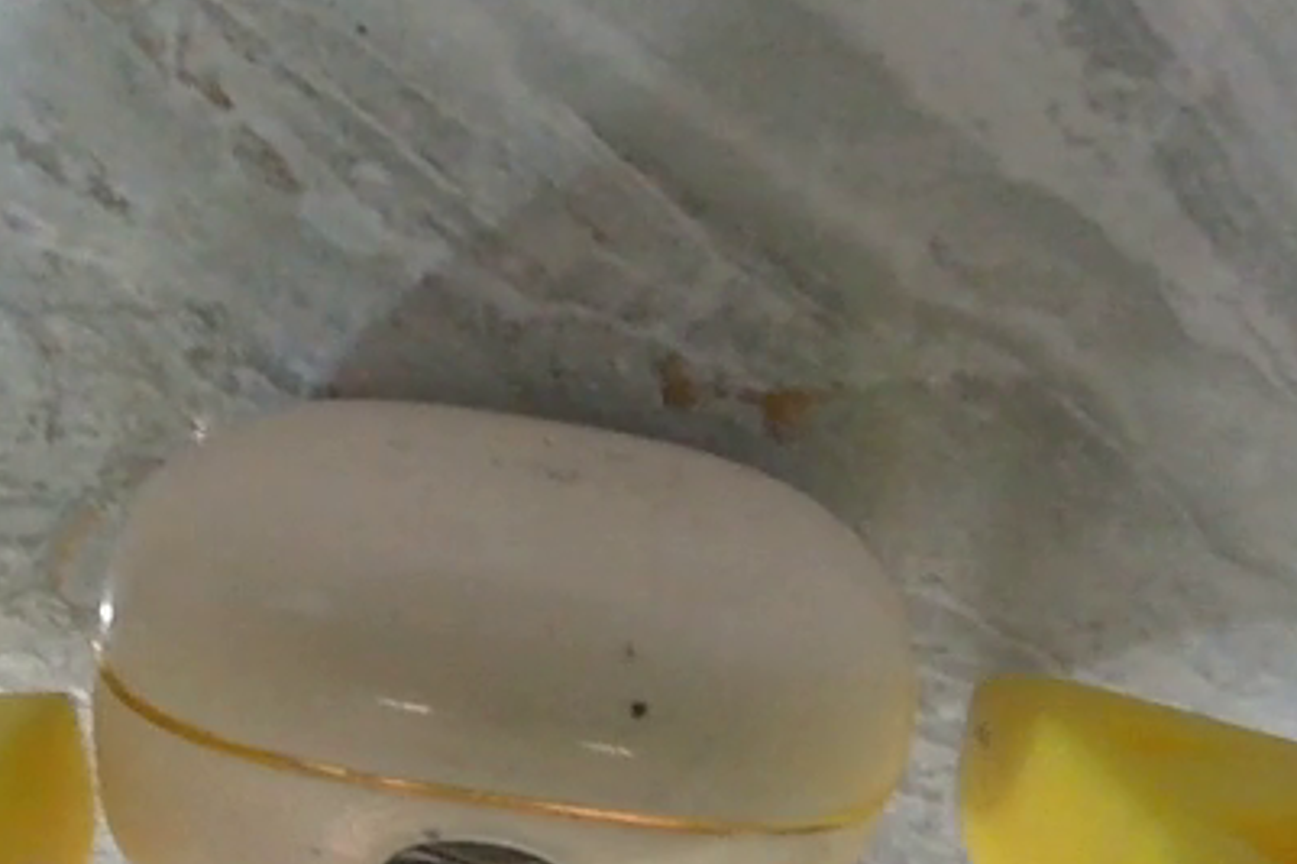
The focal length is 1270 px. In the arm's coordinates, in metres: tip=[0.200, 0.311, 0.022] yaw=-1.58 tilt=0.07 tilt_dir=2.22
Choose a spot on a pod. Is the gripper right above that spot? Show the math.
Pod: at (506, 622)
Going straight down, the gripper lands at: (527, 744)
Gap right in the picture: about 0.000 m
Gap up in the picture: about 0.023 m
Picture right, in the arm's axes = (cos(yaw), sin(yaw)) = (cos(-1.58), sin(-1.58)) = (-0.009, -1.000)
Picture up, in the arm's axes = (-sin(yaw), cos(yaw)) = (1.000, -0.009)
Move = gap right * picture right + gap up * picture up = 0.000 * (-0.009, -1.000) + 0.023 * (1.000, -0.009) = (0.023, 0.000) m
Target = tip + move = (0.200, 0.311) + (0.023, 0.000) = (0.223, 0.311) m
Length of the move = sqrt(0.023^2 + 0.000^2) = 0.023 m
Lined up (within 0.02 m)? 0.023 >= 0.02, so no
